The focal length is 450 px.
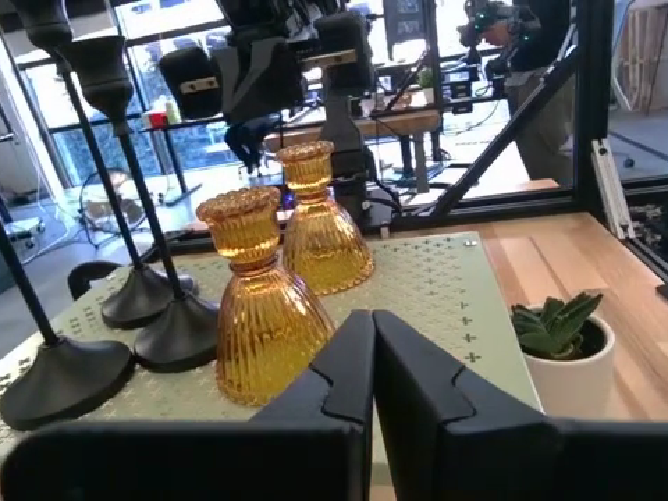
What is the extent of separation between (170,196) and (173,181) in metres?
0.280

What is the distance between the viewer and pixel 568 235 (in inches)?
25.58

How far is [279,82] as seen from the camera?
37.8 centimetres

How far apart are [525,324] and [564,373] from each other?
0.140 ft

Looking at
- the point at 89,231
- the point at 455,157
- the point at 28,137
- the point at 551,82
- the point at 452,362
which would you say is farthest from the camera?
the point at 28,137

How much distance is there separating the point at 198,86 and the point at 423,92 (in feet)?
6.584

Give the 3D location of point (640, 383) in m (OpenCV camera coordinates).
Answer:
(0.256, 0.111, 0.371)

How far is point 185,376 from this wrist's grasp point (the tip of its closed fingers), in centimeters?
18.0

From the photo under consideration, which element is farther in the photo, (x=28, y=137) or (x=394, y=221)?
(x=28, y=137)

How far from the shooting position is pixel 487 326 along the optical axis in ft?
0.809

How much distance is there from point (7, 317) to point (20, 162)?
2.800 m

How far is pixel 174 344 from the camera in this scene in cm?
26.3

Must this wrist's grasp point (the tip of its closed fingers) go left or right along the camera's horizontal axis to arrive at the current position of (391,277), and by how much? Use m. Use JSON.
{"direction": "right", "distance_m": 0.031}

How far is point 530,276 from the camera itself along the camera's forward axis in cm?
56.3

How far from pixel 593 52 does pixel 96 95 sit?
2.140 feet

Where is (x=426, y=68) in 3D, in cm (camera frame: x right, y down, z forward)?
(45.7, -89.5, 222.5)

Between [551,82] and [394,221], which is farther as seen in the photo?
[394,221]

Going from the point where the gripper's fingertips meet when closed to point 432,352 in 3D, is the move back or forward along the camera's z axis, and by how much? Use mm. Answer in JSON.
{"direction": "back", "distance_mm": 28}

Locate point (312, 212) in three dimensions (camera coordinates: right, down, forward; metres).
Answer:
(-0.015, -0.027, 0.319)

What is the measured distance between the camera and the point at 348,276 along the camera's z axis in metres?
0.320

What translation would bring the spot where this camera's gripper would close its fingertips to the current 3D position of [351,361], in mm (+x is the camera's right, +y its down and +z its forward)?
(-7, -1, -32)

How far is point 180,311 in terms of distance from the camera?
0.912 ft

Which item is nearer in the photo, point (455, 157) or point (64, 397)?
point (64, 397)

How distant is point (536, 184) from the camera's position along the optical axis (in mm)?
843

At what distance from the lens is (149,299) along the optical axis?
318 mm

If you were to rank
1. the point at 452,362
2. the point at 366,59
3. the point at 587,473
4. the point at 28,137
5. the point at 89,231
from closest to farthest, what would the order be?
the point at 587,473 → the point at 452,362 → the point at 366,59 → the point at 89,231 → the point at 28,137

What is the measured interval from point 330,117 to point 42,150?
18.672ft
